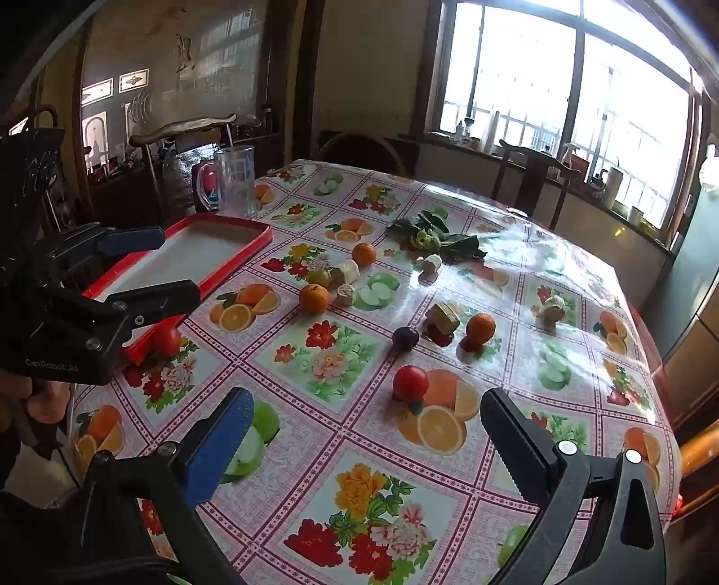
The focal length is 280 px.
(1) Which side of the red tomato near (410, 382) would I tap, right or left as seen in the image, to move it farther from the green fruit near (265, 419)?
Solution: Left.
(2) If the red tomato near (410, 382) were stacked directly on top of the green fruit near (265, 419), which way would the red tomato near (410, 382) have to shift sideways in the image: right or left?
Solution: Left.
